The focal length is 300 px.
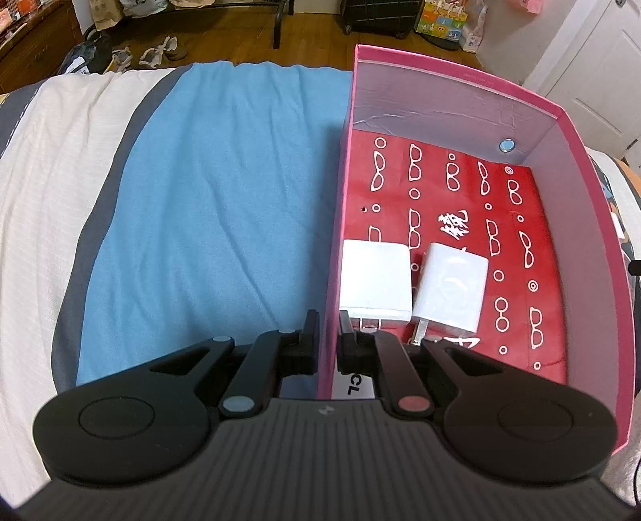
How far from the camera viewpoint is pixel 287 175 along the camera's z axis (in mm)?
259

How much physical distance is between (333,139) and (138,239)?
0.204 m

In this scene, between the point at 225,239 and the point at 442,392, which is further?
the point at 225,239

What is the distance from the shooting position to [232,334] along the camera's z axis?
202 millimetres

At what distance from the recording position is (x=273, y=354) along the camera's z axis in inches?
3.27

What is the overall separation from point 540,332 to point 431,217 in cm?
13.9

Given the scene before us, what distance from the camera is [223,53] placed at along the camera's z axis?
0.986 meters

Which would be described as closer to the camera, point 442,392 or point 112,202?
point 442,392

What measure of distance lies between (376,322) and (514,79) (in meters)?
1.442

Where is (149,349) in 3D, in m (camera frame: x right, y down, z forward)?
(-0.130, 0.076, 0.189)

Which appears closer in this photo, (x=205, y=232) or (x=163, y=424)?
(x=163, y=424)

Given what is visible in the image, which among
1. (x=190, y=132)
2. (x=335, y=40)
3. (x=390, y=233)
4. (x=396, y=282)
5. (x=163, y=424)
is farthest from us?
(x=335, y=40)

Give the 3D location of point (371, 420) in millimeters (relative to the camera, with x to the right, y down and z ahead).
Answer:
(10, 36, 55)

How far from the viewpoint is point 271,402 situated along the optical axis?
0.202ft

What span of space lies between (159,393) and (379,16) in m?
1.523

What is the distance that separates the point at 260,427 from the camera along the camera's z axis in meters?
0.053

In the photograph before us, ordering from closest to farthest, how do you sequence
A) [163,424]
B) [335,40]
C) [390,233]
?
[163,424], [390,233], [335,40]

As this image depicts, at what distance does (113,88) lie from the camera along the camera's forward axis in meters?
0.296

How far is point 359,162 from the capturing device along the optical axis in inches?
9.80

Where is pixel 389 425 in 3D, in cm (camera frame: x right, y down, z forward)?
(1.4, 3.7, 5.3)

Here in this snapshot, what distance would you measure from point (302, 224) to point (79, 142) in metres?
0.290

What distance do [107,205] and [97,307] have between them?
9.8 centimetres

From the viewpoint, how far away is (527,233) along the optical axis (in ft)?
0.741
